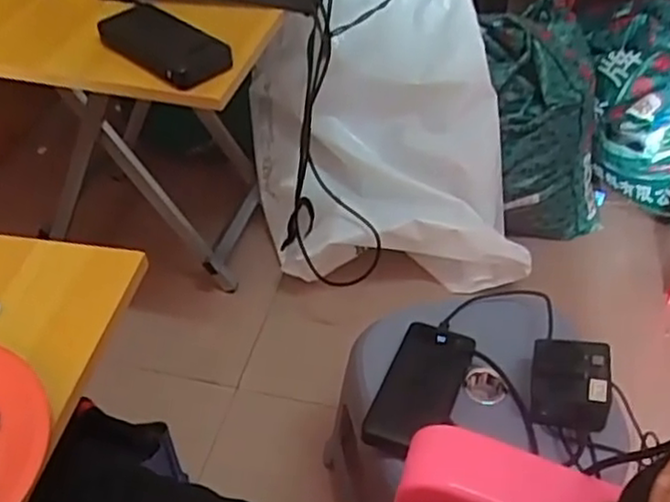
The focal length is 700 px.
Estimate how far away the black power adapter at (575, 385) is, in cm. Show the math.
Endpoints: (571, 339), (571, 430)
Real span ≈ 9.2 cm
Span in the image = 430 − 339 = 91 px
Depth = focal length × real span ÷ span in the image = 700 × 9.2 ÷ 91 = 70.8 cm
